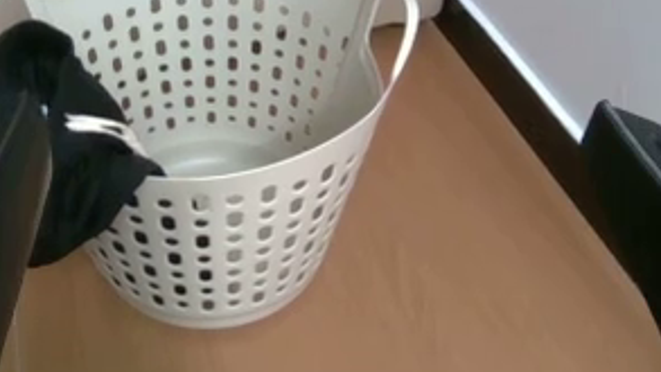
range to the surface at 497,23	1278 mm
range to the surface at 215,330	941 mm
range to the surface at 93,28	885 mm
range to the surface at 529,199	1157 mm
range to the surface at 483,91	1327 mm
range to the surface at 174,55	997 mm
